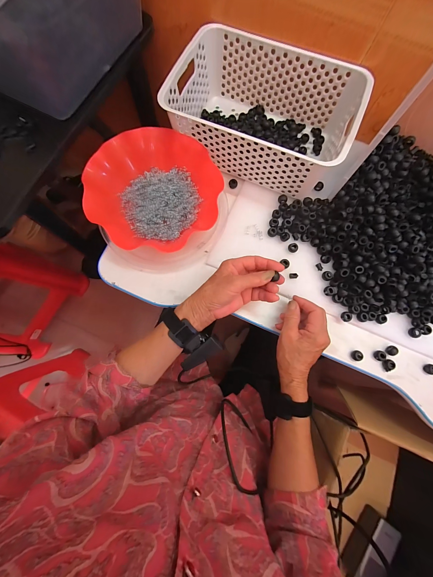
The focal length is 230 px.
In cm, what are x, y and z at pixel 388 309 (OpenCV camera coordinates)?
(29.9, 3.7, 39.6)

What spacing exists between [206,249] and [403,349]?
39.4 cm

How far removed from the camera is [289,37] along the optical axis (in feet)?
1.242

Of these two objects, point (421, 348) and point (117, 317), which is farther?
point (117, 317)

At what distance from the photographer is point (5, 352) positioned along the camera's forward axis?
0.810m

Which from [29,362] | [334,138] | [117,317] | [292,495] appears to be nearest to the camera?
[292,495]

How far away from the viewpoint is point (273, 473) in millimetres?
337

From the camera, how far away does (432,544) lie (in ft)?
1.470

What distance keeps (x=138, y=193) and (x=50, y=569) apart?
453mm

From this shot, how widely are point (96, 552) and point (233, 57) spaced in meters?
0.688

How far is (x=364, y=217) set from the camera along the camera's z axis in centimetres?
40.3

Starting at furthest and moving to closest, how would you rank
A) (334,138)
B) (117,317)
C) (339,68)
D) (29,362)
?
(117,317), (29,362), (334,138), (339,68)

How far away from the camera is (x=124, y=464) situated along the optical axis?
0.756 ft

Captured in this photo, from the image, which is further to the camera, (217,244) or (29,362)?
(29,362)

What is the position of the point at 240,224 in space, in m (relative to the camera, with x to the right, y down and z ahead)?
(0.046, -0.122, 0.432)

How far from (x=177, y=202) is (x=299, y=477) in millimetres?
475

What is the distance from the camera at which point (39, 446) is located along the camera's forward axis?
8.87 inches

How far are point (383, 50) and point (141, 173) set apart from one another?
1.494 feet

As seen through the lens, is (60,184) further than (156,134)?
Yes

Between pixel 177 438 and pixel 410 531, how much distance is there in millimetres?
565

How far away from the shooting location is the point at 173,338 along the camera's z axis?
33.6 cm

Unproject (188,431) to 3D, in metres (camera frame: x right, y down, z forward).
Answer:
(-0.042, 0.214, 0.340)

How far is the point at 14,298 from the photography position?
1.032 metres
